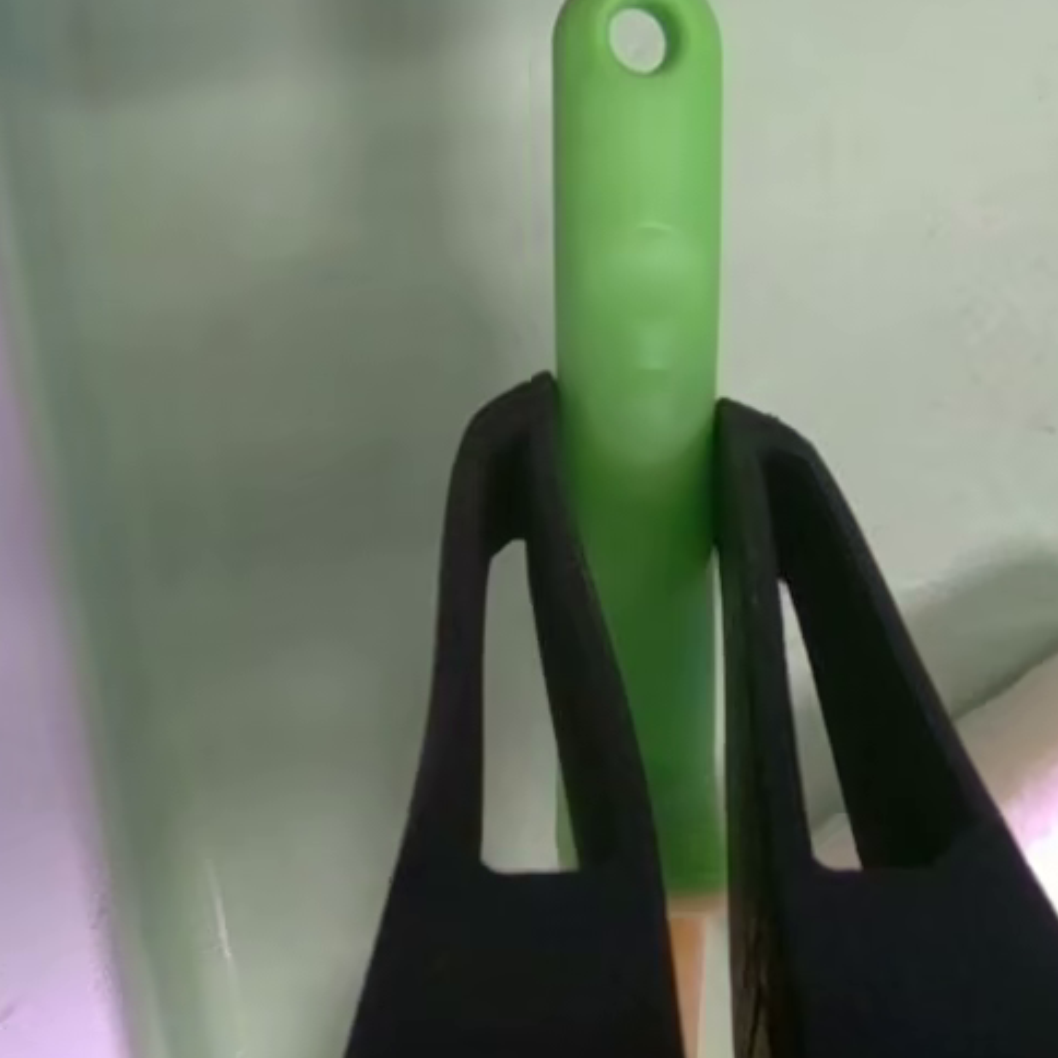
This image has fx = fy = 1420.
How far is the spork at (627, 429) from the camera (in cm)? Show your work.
Physical size ≈ 1.5 cm
Endpoints: (562, 430), (710, 429)
Apparent size = √((710 − 562)² + (430 − 429)²) = 148 px
Distance = focal length × physical size / apparent size = 1420 × 1.5 / 148 = 14.4 cm
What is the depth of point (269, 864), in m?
0.172
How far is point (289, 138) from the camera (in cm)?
16.4
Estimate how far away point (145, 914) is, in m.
0.174
